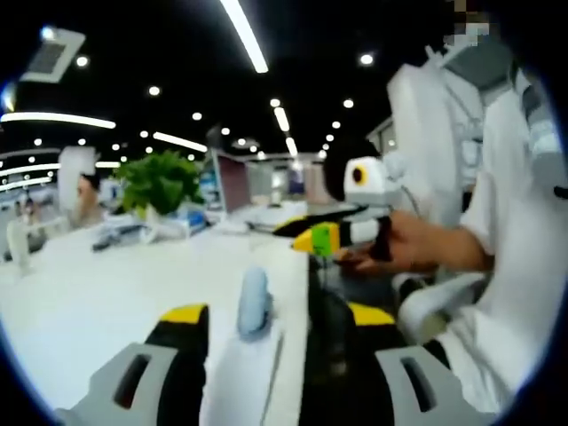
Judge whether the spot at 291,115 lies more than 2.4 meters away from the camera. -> Yes
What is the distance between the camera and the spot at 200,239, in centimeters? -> 47.9 centimeters from the camera.
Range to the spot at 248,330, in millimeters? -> Roughly 127 millimeters.
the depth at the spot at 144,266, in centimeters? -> Looks like 28.2 centimeters.
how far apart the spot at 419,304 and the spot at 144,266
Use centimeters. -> Roughly 52.9 centimeters in a straight line.
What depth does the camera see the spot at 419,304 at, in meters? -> It's about 0.263 meters away.
